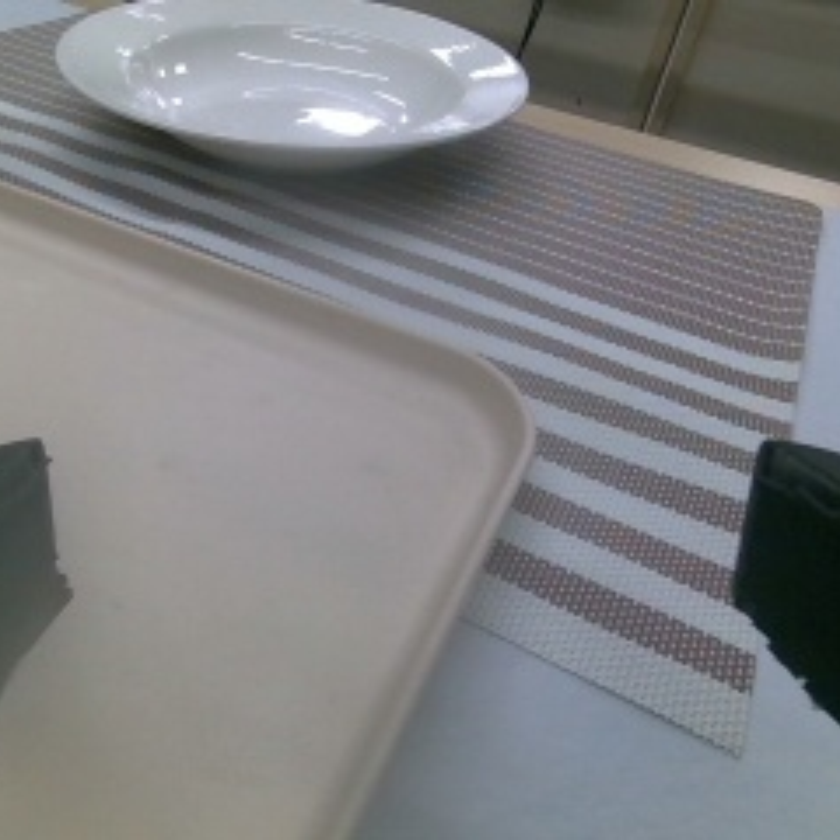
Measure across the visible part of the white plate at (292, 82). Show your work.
True span ≈ 19.7 cm
Opposite edges: (75, 84), (526, 84)
Span in the image = 526 − 75 = 451 px
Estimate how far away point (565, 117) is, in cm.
39.5
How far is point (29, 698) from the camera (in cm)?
14.7
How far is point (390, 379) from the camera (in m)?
0.224
